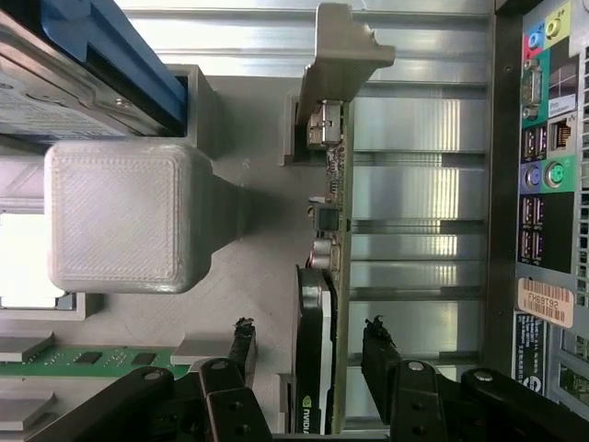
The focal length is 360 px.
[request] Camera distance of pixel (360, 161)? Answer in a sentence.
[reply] The distance between the lens and pixel (360, 161) is 21.2 centimetres.
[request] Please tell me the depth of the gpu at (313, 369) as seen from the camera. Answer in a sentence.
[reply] Seen from the camera, the gpu at (313, 369) lies at a depth of 13.2 centimetres.
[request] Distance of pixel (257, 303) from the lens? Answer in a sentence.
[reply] Looking through the camera, pixel (257, 303) is about 20.8 centimetres away.
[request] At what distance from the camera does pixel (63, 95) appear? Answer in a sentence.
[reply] The distance between the lens and pixel (63, 95) is 11.0 centimetres.
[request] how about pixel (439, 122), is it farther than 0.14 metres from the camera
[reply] Yes.
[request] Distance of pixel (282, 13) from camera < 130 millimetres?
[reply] No.
